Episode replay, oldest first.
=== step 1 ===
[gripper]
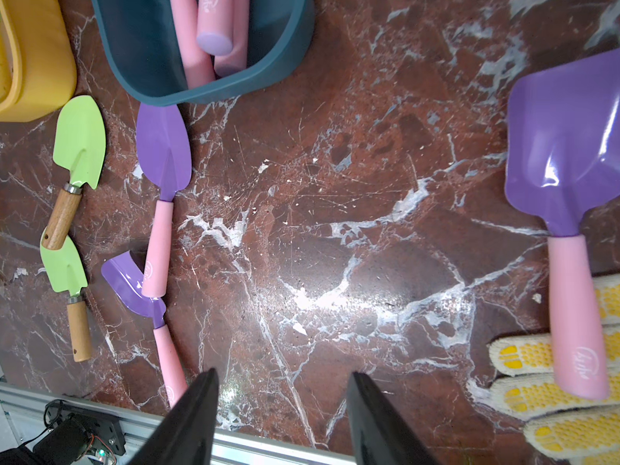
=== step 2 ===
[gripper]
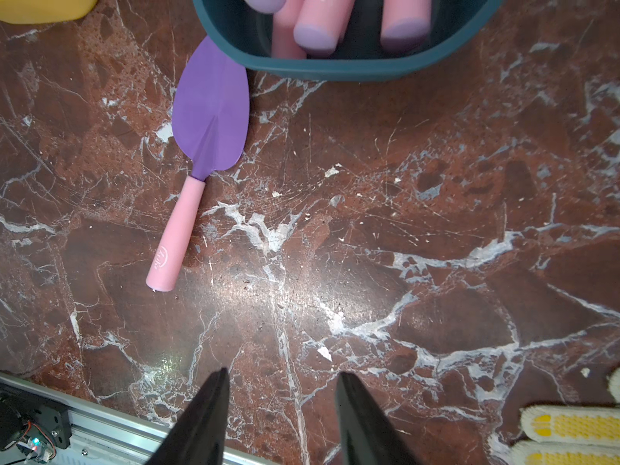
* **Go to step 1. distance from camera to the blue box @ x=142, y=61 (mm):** 208
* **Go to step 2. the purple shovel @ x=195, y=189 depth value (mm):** 223
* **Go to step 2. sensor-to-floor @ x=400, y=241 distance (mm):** 224
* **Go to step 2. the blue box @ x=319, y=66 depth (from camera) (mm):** 143
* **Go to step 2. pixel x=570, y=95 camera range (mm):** 189
